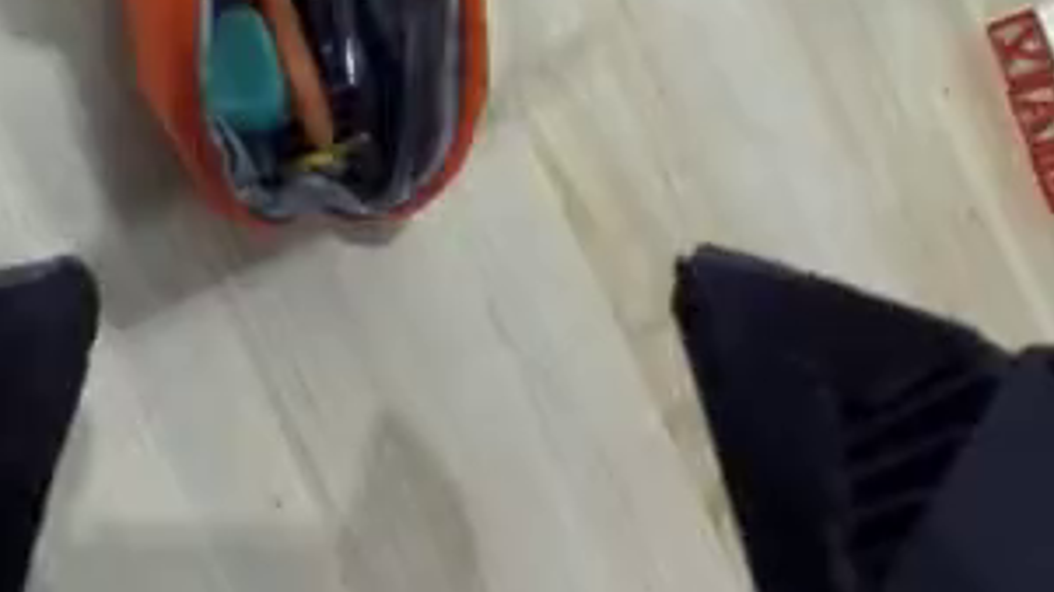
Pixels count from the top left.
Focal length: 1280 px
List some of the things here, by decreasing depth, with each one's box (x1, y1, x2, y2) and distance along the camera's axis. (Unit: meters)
wooden letter block: [987, 11, 1054, 84]; 0.557 m
teal eraser: [203, 7, 291, 133]; 0.427 m

